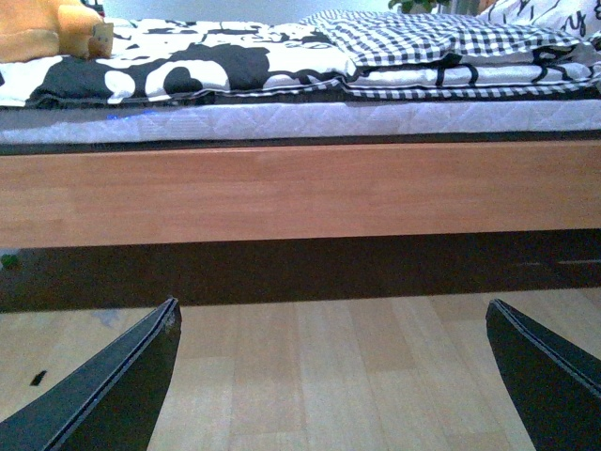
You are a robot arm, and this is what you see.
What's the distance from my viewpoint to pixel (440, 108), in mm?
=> 618 millimeters
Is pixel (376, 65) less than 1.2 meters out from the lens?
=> yes
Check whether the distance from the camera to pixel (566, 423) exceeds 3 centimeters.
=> yes
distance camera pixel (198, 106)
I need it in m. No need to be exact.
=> 0.58 meters
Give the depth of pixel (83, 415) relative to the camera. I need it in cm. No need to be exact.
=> 6 centimeters
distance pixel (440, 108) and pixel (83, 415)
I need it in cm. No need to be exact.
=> 66 centimeters
